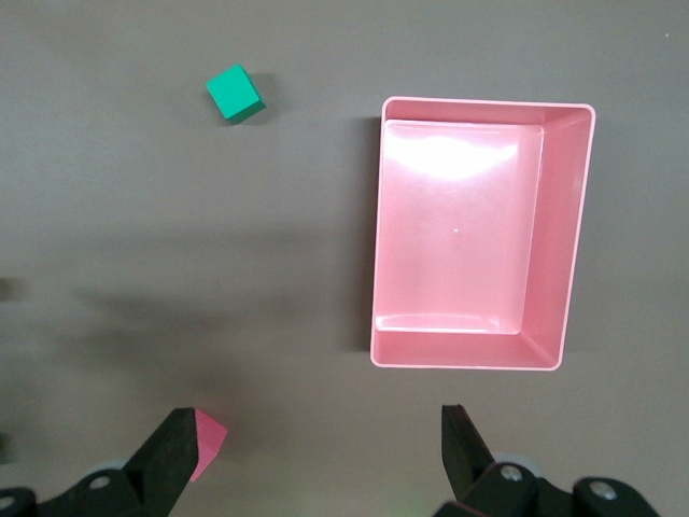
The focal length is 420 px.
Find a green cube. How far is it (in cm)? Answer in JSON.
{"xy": [235, 94], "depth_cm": 49.8}
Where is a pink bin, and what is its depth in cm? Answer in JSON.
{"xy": [567, 238], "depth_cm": 51.2}
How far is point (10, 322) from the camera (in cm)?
61.1
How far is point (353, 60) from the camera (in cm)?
54.1
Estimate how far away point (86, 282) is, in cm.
60.0
